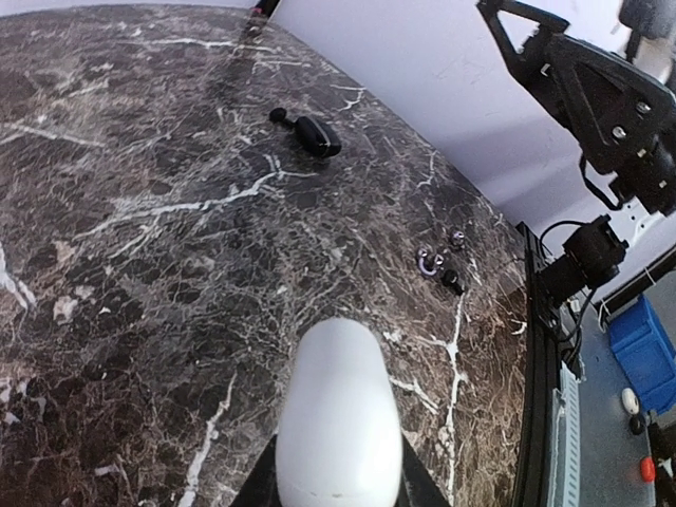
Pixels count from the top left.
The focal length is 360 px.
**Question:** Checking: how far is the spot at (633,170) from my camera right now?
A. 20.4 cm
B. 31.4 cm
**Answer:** A. 20.4 cm

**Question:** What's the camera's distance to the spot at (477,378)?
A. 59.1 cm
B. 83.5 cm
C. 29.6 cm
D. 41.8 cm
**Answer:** C. 29.6 cm

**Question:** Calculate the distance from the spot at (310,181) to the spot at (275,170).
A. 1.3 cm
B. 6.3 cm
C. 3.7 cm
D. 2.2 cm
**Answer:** C. 3.7 cm

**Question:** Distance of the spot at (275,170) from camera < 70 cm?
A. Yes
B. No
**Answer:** A. Yes

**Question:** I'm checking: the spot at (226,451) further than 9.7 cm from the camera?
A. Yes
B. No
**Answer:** A. Yes

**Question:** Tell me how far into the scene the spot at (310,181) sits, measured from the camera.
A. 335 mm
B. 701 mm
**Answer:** A. 335 mm

